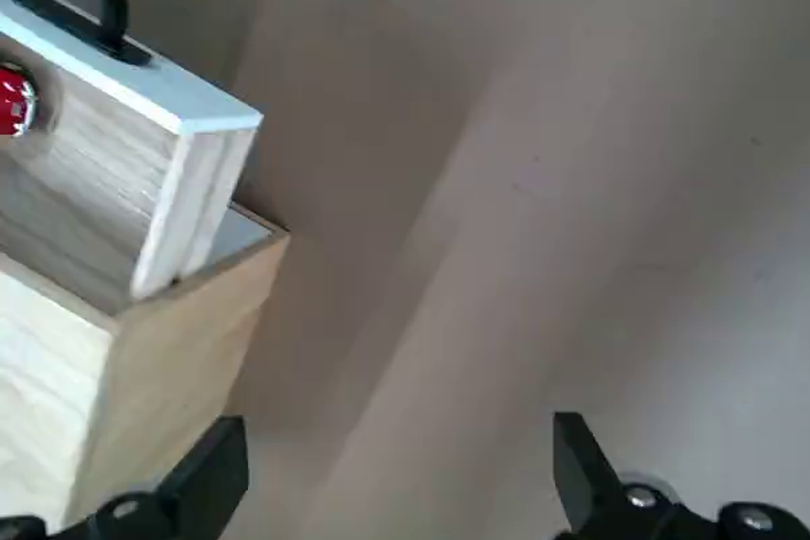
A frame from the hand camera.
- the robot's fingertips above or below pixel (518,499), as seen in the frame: above
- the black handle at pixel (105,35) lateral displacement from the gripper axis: left by 7.1 inches
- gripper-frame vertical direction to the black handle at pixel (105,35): up
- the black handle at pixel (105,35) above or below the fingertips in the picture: above
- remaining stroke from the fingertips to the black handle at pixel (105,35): 6.4 inches
